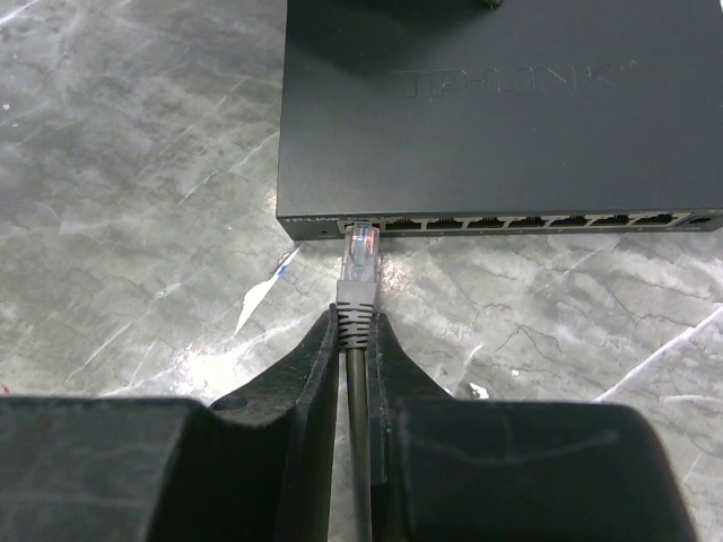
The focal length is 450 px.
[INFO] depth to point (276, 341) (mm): 165
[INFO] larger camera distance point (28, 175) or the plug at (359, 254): point (28, 175)
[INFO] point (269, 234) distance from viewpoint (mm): 175
